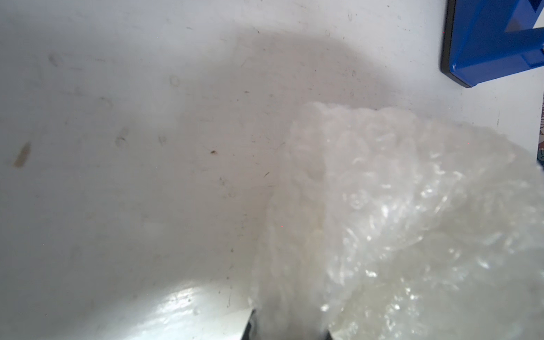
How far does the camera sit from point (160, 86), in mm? 99 millimetres
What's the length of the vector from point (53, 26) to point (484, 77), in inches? 12.1 inches
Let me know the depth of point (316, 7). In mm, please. 135 millimetres
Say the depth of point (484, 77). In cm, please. 21.3 centimetres
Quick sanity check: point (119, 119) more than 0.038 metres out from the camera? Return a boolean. true
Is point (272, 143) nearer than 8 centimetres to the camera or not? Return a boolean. false
